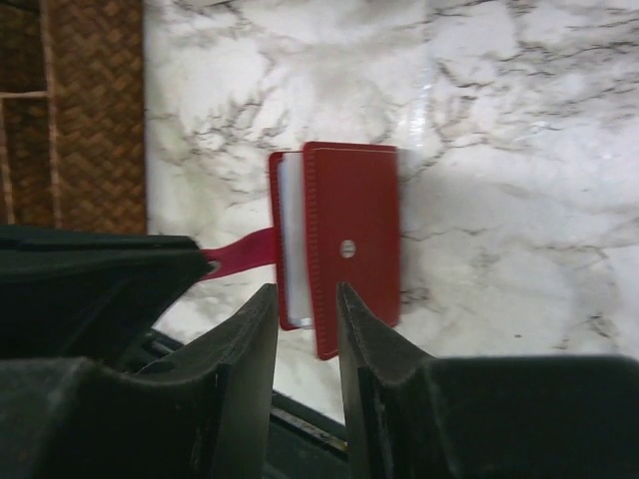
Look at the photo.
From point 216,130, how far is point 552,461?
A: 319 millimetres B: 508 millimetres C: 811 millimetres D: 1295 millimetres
A
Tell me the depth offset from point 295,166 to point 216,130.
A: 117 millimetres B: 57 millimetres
A
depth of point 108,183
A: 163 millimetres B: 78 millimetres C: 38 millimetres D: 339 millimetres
D
